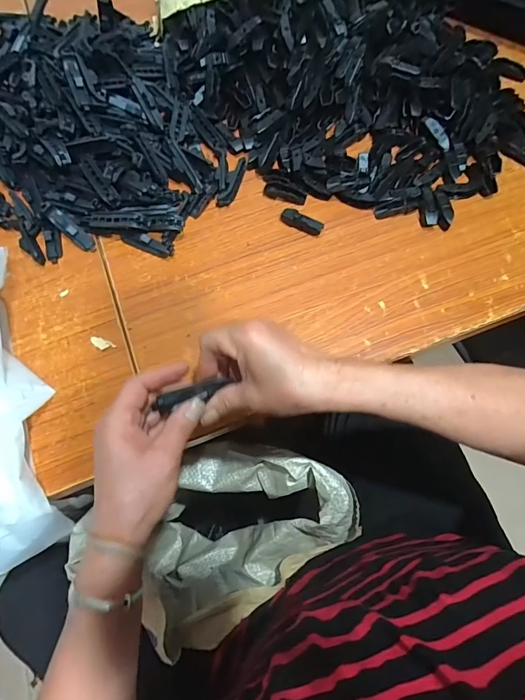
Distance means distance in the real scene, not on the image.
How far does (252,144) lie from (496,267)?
33.3 centimetres

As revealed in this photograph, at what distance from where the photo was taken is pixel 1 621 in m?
0.49

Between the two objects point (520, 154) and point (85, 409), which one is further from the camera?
point (520, 154)

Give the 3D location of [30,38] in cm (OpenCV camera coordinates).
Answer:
(-29.8, -40.0, 50.8)

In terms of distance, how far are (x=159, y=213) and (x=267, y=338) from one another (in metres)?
0.25

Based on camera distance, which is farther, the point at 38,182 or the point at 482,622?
the point at 38,182

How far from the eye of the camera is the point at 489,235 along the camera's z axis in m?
0.47

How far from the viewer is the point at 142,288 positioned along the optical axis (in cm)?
45.5

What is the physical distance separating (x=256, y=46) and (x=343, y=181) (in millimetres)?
219

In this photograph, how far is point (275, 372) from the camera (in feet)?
1.01

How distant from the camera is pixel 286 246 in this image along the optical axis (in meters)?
0.47

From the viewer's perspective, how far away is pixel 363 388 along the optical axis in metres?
0.31

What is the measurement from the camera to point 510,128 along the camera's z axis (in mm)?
511

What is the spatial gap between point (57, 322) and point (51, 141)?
0.22 metres

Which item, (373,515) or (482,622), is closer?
(482,622)

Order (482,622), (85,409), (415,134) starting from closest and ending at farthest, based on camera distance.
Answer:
(482,622) → (85,409) → (415,134)

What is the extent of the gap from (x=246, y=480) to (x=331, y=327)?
21.6 centimetres

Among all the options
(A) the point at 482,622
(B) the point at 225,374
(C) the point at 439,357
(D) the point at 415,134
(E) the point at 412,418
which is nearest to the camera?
(A) the point at 482,622

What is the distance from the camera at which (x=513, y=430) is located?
0.30 m

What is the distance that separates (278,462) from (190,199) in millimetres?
335

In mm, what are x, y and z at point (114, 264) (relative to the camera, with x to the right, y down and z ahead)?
(-175, -102, 467)

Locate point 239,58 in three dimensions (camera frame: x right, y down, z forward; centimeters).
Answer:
(-3.1, -38.6, 52.5)

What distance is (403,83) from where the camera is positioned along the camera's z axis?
499mm
